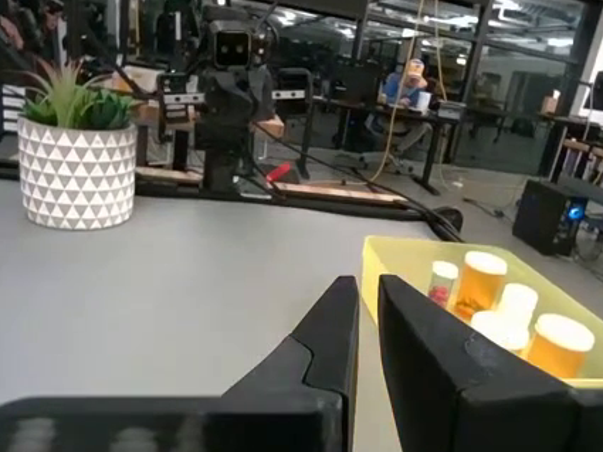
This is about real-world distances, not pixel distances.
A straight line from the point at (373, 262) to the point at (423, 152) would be 478.0 centimetres long.
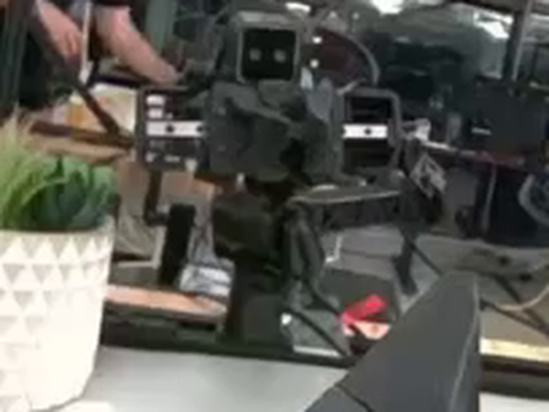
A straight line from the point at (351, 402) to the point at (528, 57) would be 496.8 centimetres long.
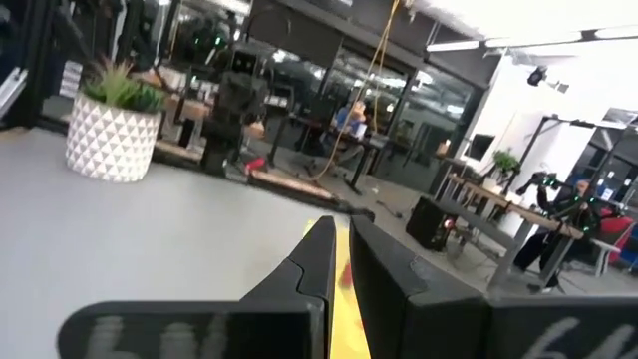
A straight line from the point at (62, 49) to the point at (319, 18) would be 442.2 centimetres long.
